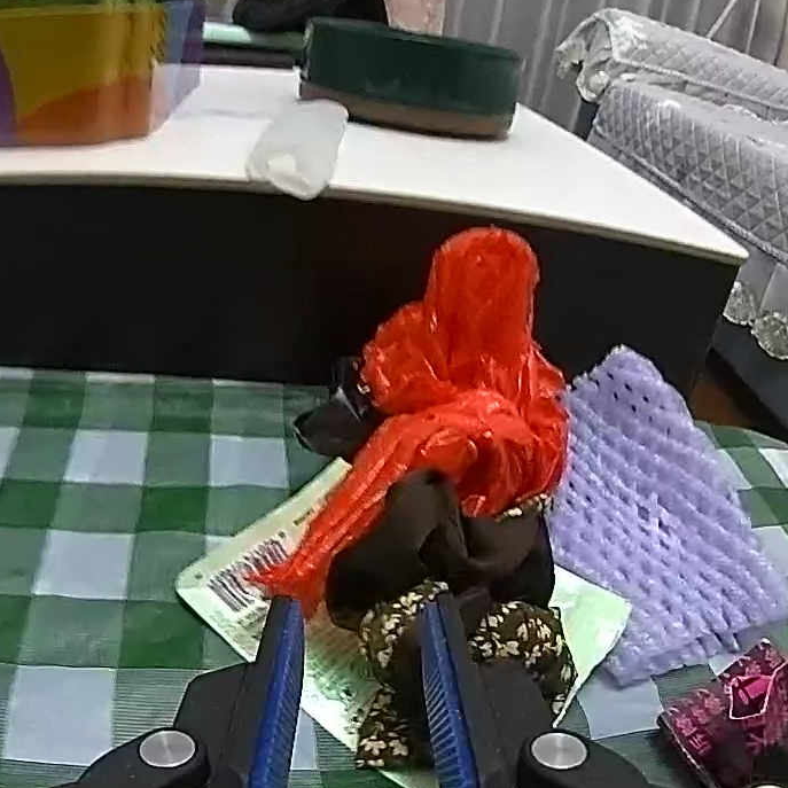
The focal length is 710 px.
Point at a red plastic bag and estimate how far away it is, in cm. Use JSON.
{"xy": [458, 377], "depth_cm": 23.6}
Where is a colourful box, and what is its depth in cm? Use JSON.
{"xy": [18, 67], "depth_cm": 25.3}
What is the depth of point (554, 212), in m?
0.294
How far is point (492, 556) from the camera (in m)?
0.190
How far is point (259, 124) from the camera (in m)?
0.356
